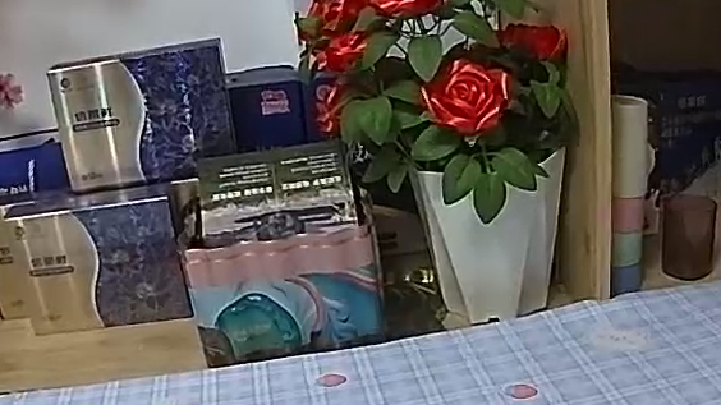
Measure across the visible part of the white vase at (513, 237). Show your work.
Physical size ≈ 14.0 cm
Edge pixels: (433, 250), (557, 231)
Apparent size = √((557 − 433)² + (250 − 231)²) = 125 px
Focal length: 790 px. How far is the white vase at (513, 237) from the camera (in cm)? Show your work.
Depth = focal length × physical size / apparent size = 790 × 14.0 / 125 = 88.5 cm
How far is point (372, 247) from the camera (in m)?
0.80
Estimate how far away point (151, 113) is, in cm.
93.3
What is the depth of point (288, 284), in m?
0.80
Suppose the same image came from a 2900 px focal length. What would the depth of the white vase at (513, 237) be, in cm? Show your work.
Depth = focal length × physical size / apparent size = 2900 × 14.0 / 125 = 324.8 cm
